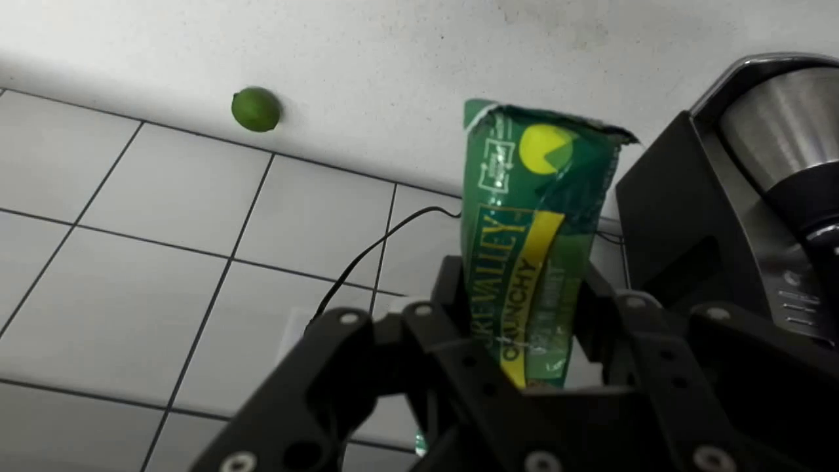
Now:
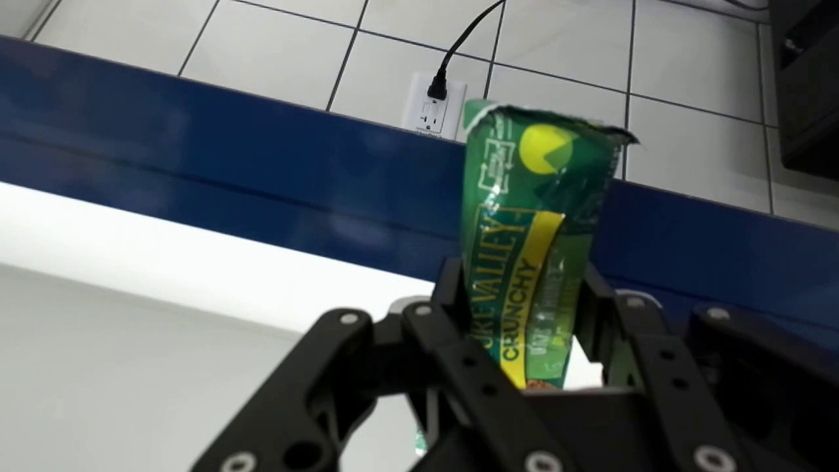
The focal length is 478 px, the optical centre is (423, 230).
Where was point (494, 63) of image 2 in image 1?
[377, 291]
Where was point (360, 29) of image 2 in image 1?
[235, 258]
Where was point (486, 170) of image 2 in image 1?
moved
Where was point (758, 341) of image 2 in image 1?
on the gripper
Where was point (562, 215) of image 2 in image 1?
moved
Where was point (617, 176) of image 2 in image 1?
hidden
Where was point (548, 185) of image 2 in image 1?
moved
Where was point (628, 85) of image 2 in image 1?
hidden
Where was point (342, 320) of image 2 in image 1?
on the gripper
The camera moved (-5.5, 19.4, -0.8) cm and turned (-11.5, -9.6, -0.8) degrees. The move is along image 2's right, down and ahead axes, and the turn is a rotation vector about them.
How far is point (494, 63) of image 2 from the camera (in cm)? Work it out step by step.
Same point in image 1: (377, 291)
Lens distortion: small
Without the rotation = (377, 291) rotated by (11.5, 9.6, 0.8) degrees = (457, 194)
Disparity in y = 194 - 63 = 131 px
Pixels from centre = 194 - 230 = -36 px
Depth = (focal length * move down - pixels from centre * move ahead) / disparity = (478 * 19.4 - (-36) * (-0.8)) / 131 = (9273.2 - 28.8) / 131 = 9244.4 / 131 = 70.6 cm
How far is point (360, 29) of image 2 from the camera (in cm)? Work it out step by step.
Same point in image 1: (235, 258)
Lens distortion: small
Without the rotation = (235, 258) rotated by (11.5, 9.6, 0.8) degrees = (322, 160)
Disparity in y = 160 - 29 = 131 px
Pixels from centre = 160 - 230 = -70 px
Depth = (focal length * move down - pixels from centre * move ahead) / disparity = (478 * 19.4 - (-70) * (-0.8)) / 131 = (9273.2 - 56) / 131 = 9217.2 / 131 = 70.4 cm
